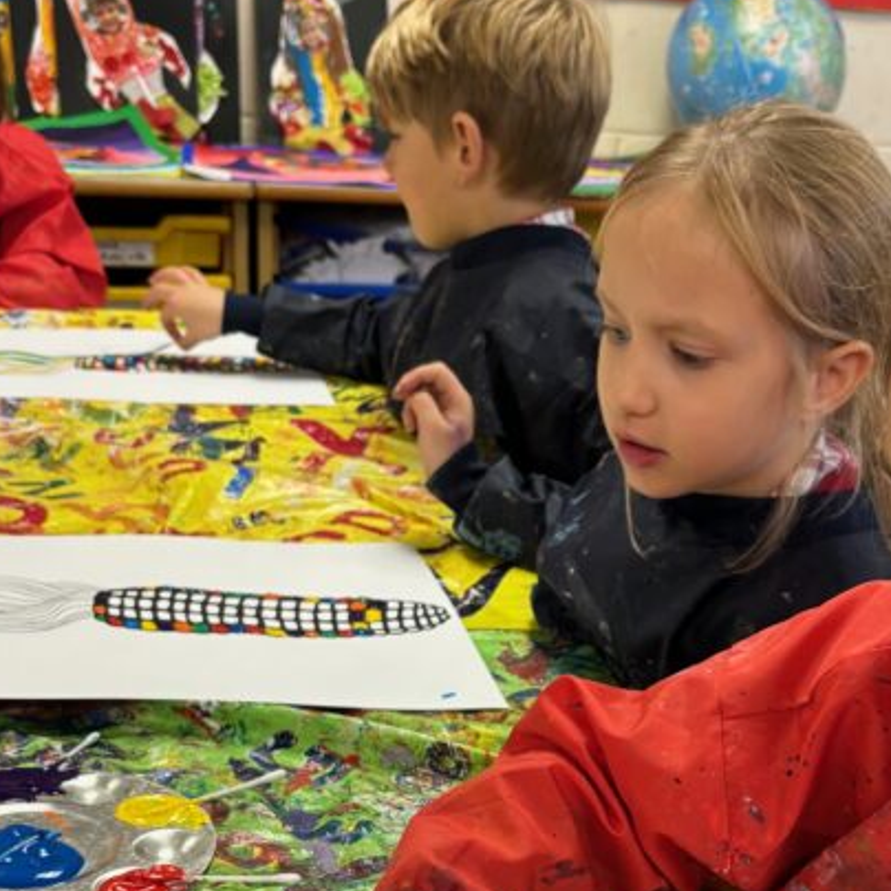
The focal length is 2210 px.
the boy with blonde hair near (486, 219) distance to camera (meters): 1.86
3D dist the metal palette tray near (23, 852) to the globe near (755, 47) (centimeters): 236
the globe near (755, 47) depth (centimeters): 317
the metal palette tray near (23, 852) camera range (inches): 44
